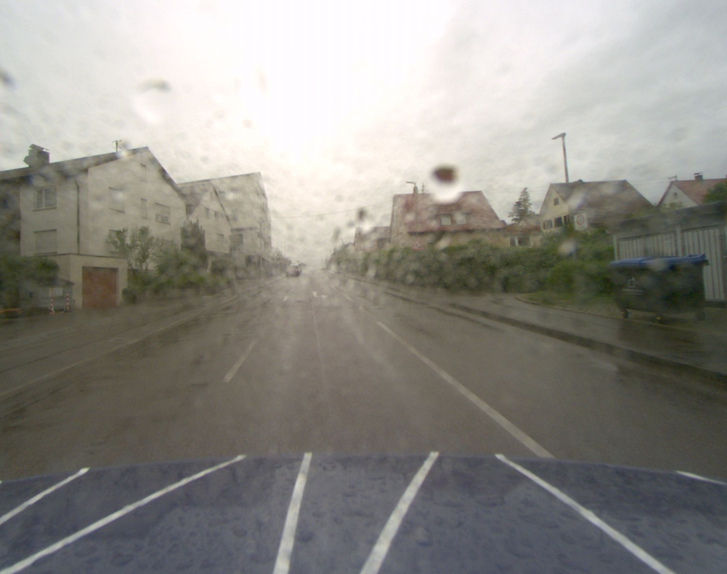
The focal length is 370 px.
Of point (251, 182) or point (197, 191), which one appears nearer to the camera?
point (197, 191)

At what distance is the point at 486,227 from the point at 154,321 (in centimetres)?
3704

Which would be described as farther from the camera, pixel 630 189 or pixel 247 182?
pixel 247 182

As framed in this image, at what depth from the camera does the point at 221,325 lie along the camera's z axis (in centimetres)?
1114

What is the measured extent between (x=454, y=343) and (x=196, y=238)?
2514cm

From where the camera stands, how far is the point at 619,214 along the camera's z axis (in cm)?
4534

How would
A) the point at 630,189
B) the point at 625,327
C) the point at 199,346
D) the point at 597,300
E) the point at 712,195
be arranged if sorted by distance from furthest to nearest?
1. the point at 630,189
2. the point at 712,195
3. the point at 597,300
4. the point at 625,327
5. the point at 199,346

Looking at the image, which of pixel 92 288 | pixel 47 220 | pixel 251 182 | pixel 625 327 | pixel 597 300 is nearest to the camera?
pixel 625 327

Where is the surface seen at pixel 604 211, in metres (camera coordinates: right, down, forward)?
(25.96, -8.54, 45.49)

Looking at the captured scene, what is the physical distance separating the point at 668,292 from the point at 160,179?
1164 inches

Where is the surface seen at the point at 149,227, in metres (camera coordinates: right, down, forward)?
(-15.80, -4.34, 25.13)

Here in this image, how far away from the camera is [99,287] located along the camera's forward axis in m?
17.7

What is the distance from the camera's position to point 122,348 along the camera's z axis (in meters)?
8.11

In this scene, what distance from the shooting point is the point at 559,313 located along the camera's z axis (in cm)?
1101

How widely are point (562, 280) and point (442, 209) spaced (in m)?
30.0

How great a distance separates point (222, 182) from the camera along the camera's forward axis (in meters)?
54.7

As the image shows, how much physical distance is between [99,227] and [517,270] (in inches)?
931

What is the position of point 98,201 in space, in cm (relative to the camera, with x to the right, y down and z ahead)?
(-1619, -514, 2026)

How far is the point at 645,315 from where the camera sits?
8.56m

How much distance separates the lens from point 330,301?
1626 centimetres

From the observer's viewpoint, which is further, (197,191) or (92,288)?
(197,191)

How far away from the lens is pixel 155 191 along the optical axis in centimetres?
2580

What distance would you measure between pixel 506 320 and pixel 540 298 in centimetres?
453
